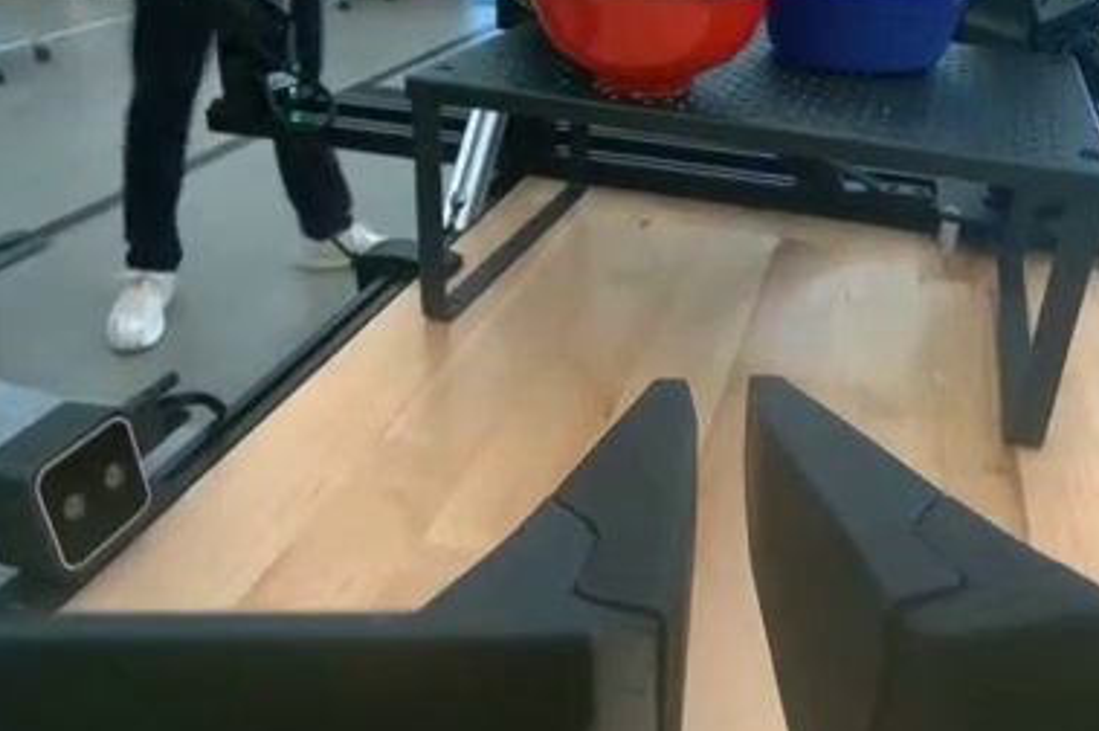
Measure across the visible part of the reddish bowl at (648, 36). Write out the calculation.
True size ≈ 9.6 cm
Edges: (544, 28), (759, 25)
Size in pixels = √((759 - 544)² + (28 - 25)²) = 215 px
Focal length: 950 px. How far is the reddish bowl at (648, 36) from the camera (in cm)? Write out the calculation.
Distance from the camera = focal length · true size / size in pixels = 950 · 9.6 / 215 = 42.4 cm
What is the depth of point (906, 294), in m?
0.568
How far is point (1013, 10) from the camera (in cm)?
57.1
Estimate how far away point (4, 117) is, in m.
3.305
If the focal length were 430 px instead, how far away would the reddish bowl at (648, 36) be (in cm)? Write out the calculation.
Distance from the camera = focal length · true size / size in pixels = 430 · 9.6 / 215 = 19.2 cm
